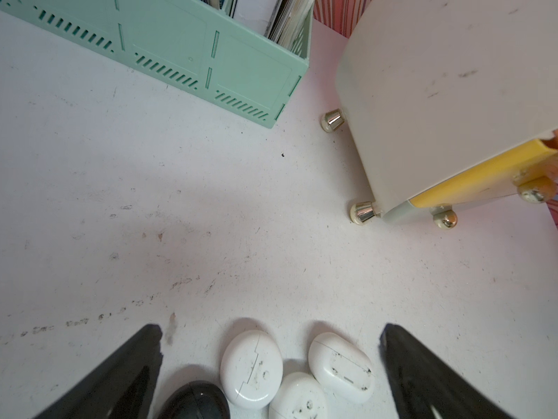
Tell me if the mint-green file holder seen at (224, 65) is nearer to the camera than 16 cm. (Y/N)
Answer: N
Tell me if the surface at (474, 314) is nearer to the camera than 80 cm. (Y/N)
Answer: Y
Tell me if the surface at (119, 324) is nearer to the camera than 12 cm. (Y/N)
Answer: N
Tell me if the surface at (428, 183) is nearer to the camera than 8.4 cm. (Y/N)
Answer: N
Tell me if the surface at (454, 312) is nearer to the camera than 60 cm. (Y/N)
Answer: Y
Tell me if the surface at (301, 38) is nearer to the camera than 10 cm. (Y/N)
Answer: N
